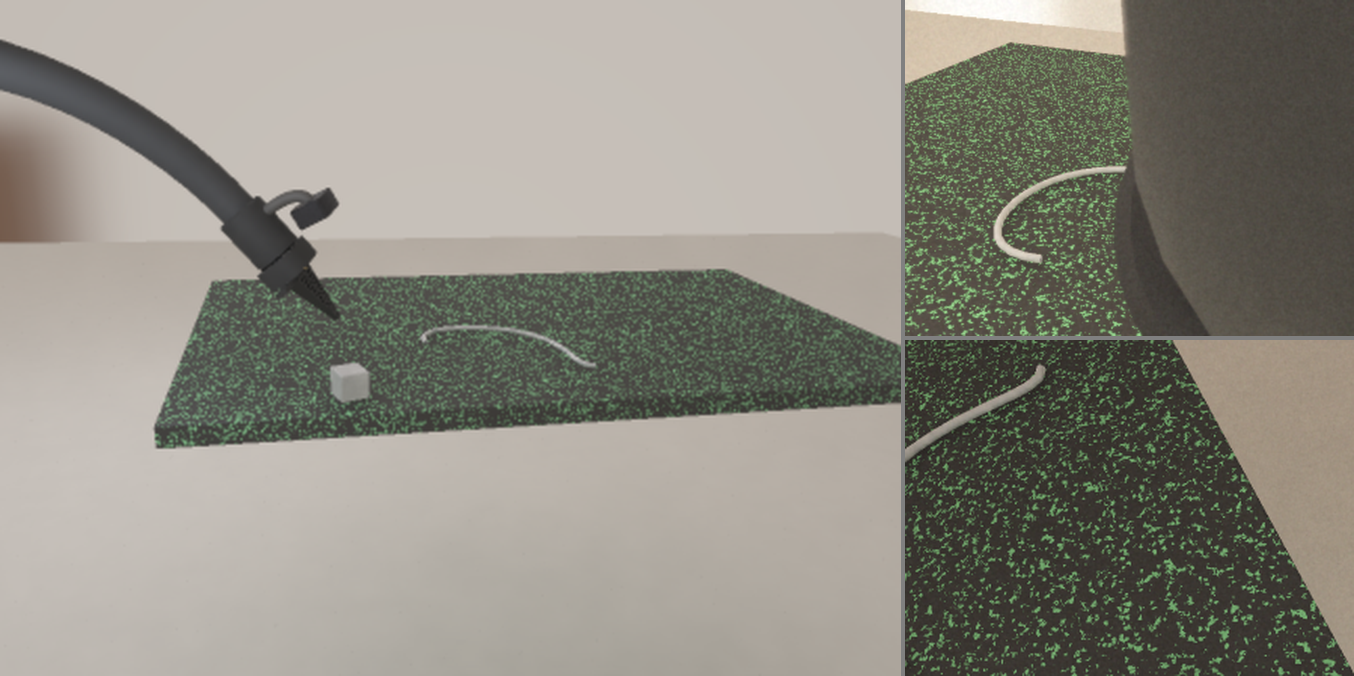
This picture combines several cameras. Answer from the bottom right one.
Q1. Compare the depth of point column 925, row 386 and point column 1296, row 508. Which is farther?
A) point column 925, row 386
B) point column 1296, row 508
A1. B) point column 1296, row 508

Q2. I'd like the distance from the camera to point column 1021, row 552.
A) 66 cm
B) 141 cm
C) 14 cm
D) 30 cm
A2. D) 30 cm

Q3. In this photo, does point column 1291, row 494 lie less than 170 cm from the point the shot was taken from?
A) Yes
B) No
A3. A) Yes

